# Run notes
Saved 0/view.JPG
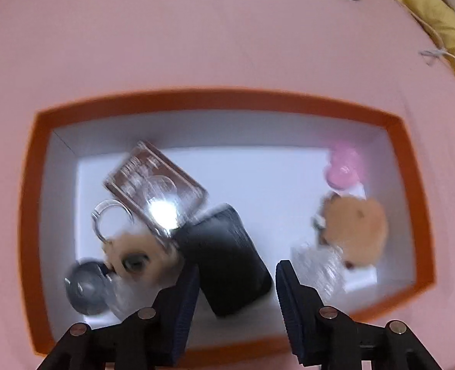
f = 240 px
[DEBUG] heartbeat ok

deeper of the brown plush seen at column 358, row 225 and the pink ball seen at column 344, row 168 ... The pink ball
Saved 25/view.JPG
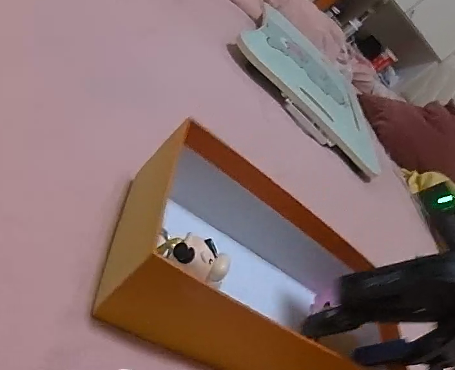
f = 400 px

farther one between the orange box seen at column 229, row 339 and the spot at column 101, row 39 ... The spot at column 101, row 39
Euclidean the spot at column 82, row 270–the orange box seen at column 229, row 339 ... 9.3 cm
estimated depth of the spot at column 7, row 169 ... 22.3 cm
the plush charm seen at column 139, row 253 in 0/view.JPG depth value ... 11.6 cm
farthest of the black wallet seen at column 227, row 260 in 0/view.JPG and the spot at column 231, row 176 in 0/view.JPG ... The spot at column 231, row 176 in 0/view.JPG
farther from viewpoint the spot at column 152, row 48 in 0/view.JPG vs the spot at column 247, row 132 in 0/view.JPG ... The spot at column 152, row 48 in 0/view.JPG
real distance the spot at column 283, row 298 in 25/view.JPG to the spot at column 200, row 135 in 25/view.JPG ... 15.6 cm
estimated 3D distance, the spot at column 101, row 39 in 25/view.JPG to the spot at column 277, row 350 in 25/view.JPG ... 36.6 cm
